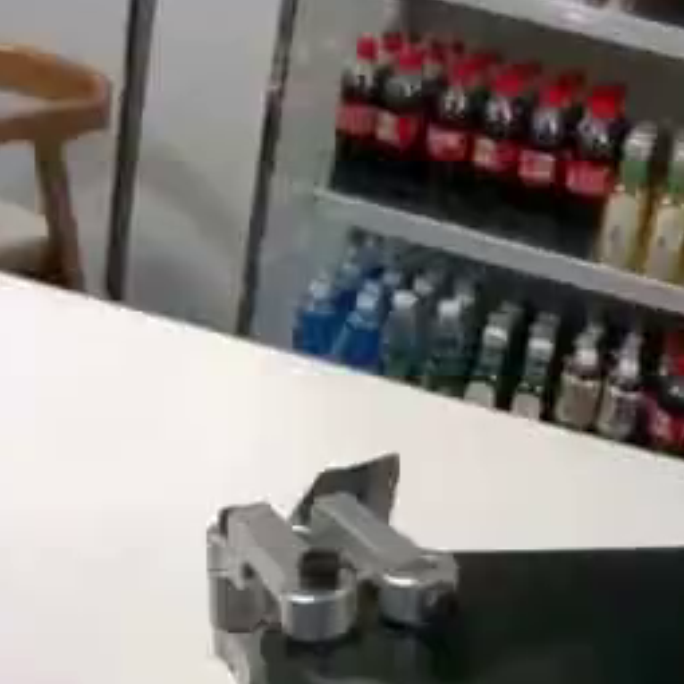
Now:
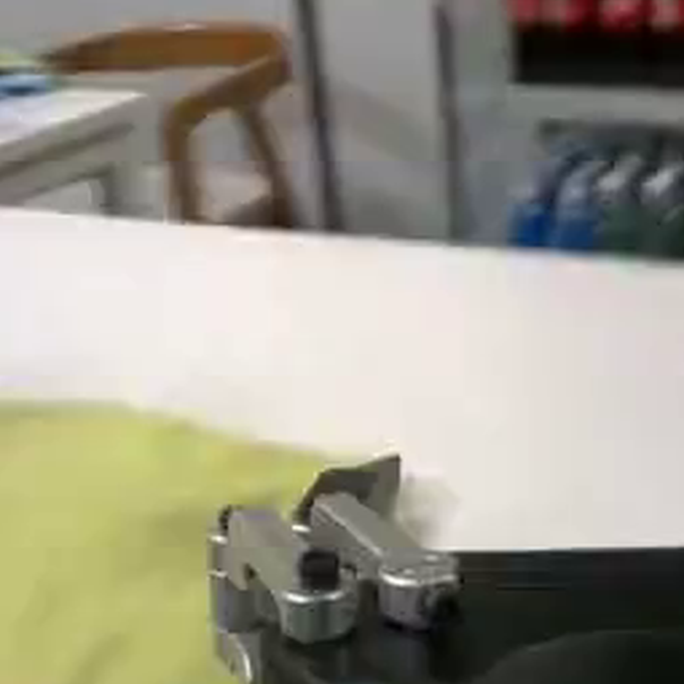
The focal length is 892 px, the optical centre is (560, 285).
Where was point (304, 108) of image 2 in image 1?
[111, 161]
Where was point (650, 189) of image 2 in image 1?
[441, 312]
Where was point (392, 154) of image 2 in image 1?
[191, 224]
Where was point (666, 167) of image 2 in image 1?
[457, 296]
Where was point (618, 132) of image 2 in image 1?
[418, 254]
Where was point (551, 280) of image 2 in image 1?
[322, 384]
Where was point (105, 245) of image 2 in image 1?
out of view
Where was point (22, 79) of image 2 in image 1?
out of view
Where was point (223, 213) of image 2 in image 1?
out of view
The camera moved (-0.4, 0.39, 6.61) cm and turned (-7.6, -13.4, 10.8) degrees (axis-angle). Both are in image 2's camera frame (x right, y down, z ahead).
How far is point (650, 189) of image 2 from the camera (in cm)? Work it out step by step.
Same point in image 1: (441, 312)
Lens distortion: small
Corrected for the turn = (441, 312) rotated by (7.6, 13.4, -10.8) degrees = (646, 196)
Disparity in y = 196 - 189 = 7 px, too small to triangulate
Depth by eye ≈ 132.9 cm
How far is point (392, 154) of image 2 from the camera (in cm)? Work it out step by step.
Same point in image 1: (191, 224)
Lens distortion: small
Corrected for the turn = (191, 224) rotated by (7.6, 13.4, -10.8) degrees = (398, 160)
Disparity in x = 398 - 392 = 6 px, too small to triangulate
Depth by eye ≈ 210.2 cm
